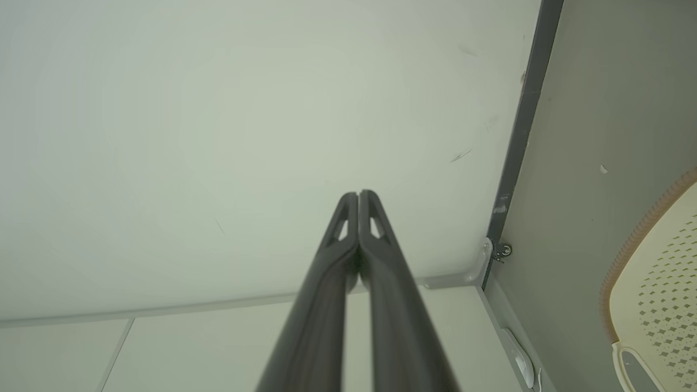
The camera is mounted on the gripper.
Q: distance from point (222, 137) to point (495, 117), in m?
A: Roughly 0.630 m.
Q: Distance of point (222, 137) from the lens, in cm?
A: 68.4 cm or so.
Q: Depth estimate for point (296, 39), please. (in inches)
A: The camera is 22.7 in from point (296, 39).
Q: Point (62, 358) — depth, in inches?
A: I'd estimate 34.5 in.
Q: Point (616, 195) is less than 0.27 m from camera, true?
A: no
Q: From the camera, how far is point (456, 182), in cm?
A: 83.0 cm, roughly.
